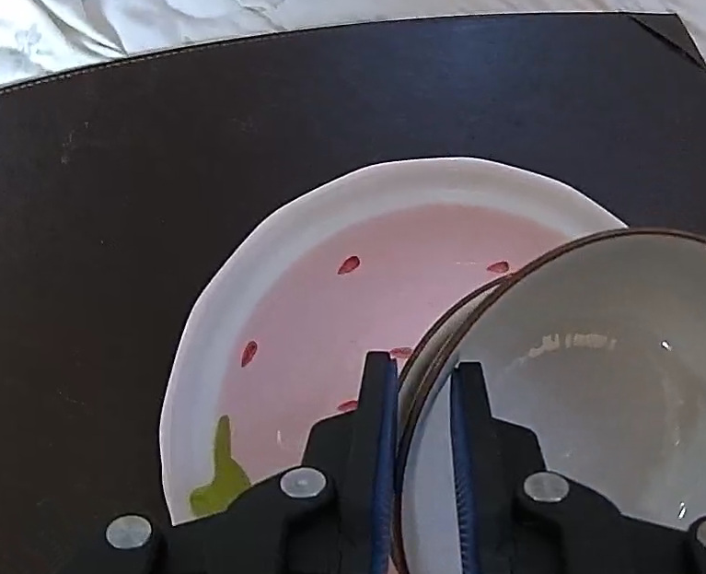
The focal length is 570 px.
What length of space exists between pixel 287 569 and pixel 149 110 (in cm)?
22.3

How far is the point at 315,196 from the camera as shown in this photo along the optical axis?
0.611ft

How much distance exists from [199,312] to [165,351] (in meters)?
0.051

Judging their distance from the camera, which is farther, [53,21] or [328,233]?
[53,21]

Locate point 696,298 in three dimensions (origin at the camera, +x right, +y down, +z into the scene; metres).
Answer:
(0.087, 0.005, 0.126)

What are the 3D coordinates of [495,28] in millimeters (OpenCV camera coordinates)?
(76, -142, 281)

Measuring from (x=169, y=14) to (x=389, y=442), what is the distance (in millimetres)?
253

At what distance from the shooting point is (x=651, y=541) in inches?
2.71

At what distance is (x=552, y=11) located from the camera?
29.4 cm

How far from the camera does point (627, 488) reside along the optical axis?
137mm

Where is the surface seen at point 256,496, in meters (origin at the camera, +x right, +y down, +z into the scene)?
(-0.015, 0.031, 0.081)

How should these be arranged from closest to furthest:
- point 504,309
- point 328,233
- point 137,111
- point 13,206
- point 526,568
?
point 526,568 < point 504,309 < point 328,233 < point 13,206 < point 137,111

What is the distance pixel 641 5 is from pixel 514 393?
1.031 ft

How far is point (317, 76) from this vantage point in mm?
256

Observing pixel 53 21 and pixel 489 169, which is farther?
pixel 53 21

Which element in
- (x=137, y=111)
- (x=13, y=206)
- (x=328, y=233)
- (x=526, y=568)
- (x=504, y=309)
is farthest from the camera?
(x=137, y=111)

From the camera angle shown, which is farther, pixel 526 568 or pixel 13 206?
pixel 13 206

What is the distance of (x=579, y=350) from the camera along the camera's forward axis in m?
0.136

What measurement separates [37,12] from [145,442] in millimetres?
225

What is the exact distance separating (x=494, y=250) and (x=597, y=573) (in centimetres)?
15.9

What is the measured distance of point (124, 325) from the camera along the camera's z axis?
212 mm

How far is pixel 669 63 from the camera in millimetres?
292

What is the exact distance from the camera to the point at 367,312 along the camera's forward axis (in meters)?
0.206
